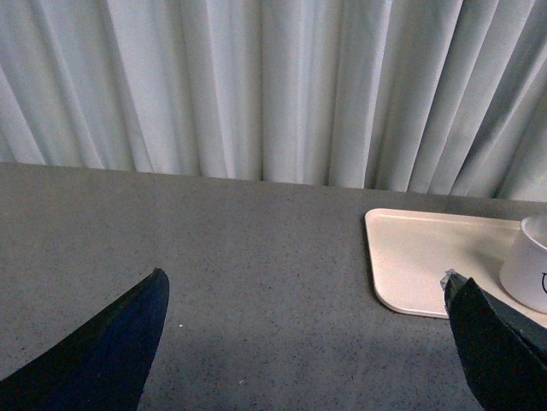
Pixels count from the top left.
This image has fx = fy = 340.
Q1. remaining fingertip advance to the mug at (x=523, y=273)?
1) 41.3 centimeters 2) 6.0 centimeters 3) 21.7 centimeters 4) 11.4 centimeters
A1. 3

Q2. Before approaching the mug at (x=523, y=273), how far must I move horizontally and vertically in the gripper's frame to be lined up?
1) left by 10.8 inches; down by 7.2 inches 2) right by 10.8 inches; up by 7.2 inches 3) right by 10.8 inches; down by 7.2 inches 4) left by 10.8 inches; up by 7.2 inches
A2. 3

